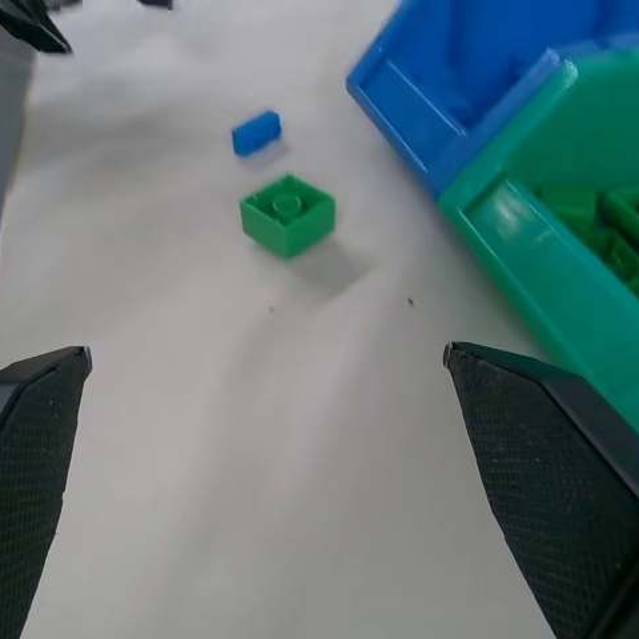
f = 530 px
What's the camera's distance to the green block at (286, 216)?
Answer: It's about 240 millimeters away.
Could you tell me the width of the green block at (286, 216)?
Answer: Something like 40 millimeters.
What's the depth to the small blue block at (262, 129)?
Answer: 308 millimeters from the camera.
